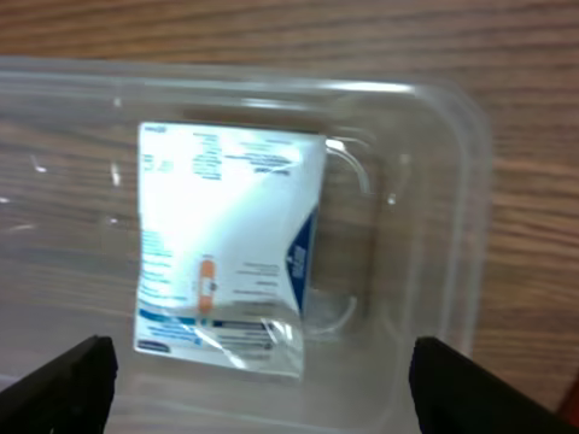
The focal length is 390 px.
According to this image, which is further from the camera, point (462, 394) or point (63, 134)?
point (63, 134)

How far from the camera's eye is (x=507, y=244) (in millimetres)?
204

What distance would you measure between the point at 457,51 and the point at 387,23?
0.036 metres

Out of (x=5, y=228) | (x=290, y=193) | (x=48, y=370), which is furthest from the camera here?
(x=5, y=228)

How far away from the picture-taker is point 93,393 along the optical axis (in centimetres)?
8.3

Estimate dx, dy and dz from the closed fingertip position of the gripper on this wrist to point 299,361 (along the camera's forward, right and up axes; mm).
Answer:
(79, 12, -29)

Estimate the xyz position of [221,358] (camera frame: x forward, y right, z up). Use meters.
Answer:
(0.173, -0.031, -0.063)

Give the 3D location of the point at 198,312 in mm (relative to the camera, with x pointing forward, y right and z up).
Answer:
(170, -40, -42)

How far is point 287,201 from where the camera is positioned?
16.1 cm

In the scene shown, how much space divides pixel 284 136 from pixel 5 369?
0.237 meters

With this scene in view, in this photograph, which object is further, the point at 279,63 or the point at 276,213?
the point at 279,63

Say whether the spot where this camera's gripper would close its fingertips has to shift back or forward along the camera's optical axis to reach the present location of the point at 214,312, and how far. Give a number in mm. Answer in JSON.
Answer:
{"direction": "forward", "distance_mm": 75}

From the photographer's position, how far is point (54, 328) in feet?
0.754

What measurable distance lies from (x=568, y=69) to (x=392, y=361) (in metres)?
0.166

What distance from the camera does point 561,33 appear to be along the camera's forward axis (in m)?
0.190

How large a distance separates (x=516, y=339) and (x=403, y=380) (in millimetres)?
61

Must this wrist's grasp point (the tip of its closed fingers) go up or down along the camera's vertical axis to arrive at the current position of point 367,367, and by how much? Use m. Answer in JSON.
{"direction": "down", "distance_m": 0.048}

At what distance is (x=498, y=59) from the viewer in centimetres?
19.3

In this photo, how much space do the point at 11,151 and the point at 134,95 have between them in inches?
3.31

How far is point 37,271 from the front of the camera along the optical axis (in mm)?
225

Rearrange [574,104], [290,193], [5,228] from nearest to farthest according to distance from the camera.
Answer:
[290,193]
[574,104]
[5,228]

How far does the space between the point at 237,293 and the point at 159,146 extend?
2.79 inches

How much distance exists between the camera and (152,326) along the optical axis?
0.173m

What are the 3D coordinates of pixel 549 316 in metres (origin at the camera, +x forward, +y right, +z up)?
(0.207, 0.130, -0.050)

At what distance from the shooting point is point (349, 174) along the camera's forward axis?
20.5 cm

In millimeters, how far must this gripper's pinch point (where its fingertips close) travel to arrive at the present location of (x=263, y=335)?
78

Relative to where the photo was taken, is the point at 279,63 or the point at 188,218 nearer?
the point at 188,218
